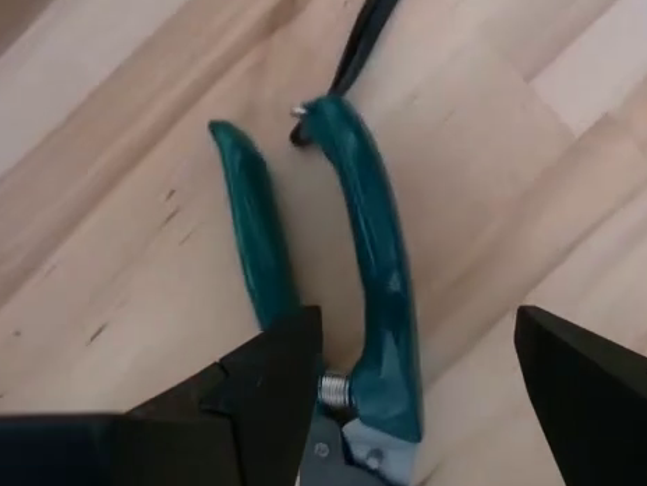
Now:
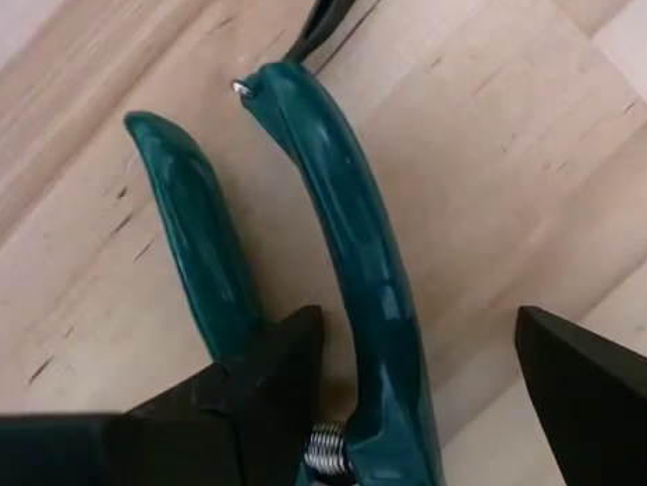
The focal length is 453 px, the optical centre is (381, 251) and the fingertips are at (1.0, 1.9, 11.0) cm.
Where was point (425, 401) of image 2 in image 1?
[415, 359]
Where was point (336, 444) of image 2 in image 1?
[343, 385]
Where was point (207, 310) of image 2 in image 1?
[255, 274]
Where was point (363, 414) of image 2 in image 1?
[366, 364]
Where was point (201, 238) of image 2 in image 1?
[255, 218]
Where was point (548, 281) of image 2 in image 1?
[503, 263]
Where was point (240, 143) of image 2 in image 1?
[275, 152]
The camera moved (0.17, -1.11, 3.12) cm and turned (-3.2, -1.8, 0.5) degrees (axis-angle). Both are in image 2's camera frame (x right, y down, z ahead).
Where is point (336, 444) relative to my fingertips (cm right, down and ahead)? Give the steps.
Same point in image 1: (343, 385)
Lens distortion: small
Without the rotation = (343, 385) rotated by (3.2, 1.8, -0.5) degrees = (359, 358)
Parallax in y = 358 - 444 = -86 px
Pixels from centre = 358 - 251 = 107 px
Depth = (focal length · move down - pixels from centre · move ahead) / parallax = (453 · (-1.11) - 107 · 3.12) / (-86) = (-502.83 - 333.84) / (-86) = -836.67 / (-86) = 9.7 cm
Right of the camera = (x - centre x) · depth / focal length = (336 - 381) · 9.7 / 453 = -1.0 cm
Down from the camera = (y - centre y) · depth / focal length = (444 - 251) · 9.7 / 453 = 4.1 cm
Offset = (right, down, depth) - fingertips = (-1.0, 4.1, 9.7) - (1.0, 1.9, 11.0) = (-2.0, 2.2, -1.3) cm
Would the fingertips close on that exact spot? maybe
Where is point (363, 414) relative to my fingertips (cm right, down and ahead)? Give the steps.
Same point in image 1: (366, 364)
Lens distortion: small
Without the rotation = (366, 364) rotated by (3.2, 1.8, -0.5) degrees = (381, 337)
Parallax in y = 337 - 414 = -77 px
Pixels from centre = 337 - 251 = 86 px
Depth = (focal length · move down - pixels from centre · move ahead) / parallax = (453 · (-1.11) - 86 · 3.12) / (-77) = (-502.83 - 268.32) / (-77) = -771.15 / (-77) = 10.0 cm
Right of the camera = (x - centre x) · depth / focal length = (363 - 381) · 10.0 / 453 = -0.4 cm
Down from the camera = (y - centre y) · depth / focal length = (414 - 251) · 10.0 / 453 = 3.6 cm
Offset = (right, down, depth) - fingertips = (-0.4, 3.6, 10.0) - (1.0, 1.9, 11.0) = (-1.4, 1.7, -1.0) cm
Would the fingertips close on that exact spot? maybe
